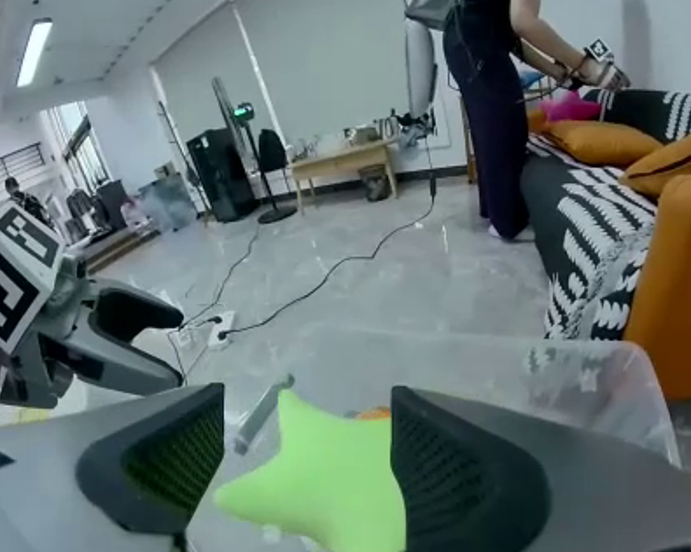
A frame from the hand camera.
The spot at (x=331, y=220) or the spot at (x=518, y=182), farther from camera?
spot at (x=331, y=220)
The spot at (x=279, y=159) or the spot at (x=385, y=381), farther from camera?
spot at (x=279, y=159)
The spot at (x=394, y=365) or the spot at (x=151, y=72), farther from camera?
spot at (x=151, y=72)
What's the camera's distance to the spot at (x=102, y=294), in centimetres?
18.9
